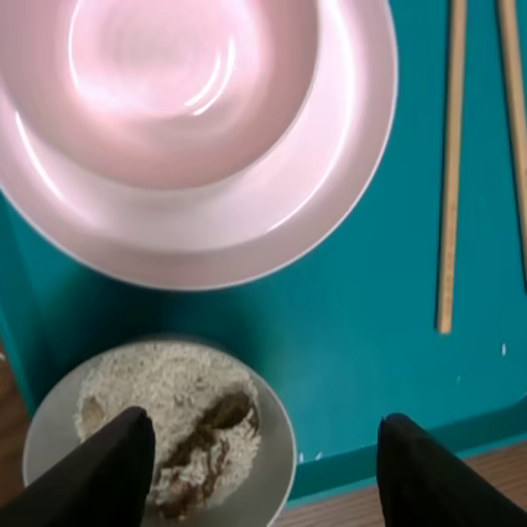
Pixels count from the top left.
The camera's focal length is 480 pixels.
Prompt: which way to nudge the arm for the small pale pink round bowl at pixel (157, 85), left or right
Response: Left

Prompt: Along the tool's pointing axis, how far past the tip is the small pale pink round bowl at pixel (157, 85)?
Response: Roughly 15.8 centimetres

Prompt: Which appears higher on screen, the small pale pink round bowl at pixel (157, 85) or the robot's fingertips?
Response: The small pale pink round bowl at pixel (157, 85)

